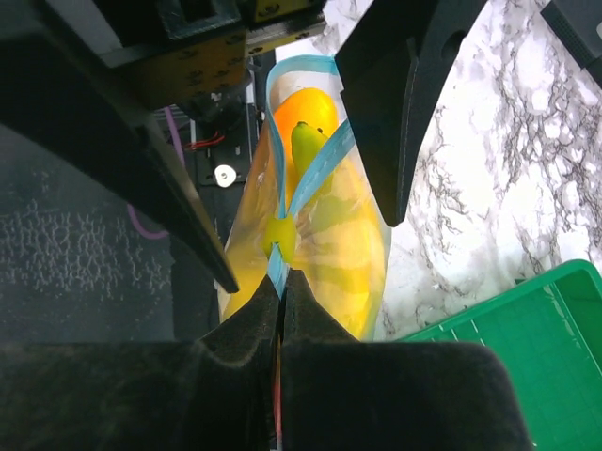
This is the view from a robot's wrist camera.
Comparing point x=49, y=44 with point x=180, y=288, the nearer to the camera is point x=49, y=44.
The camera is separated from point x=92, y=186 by forty-nine centimetres.
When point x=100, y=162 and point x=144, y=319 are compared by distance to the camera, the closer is point x=100, y=162.
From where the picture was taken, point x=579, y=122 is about forty-nine centimetres away.
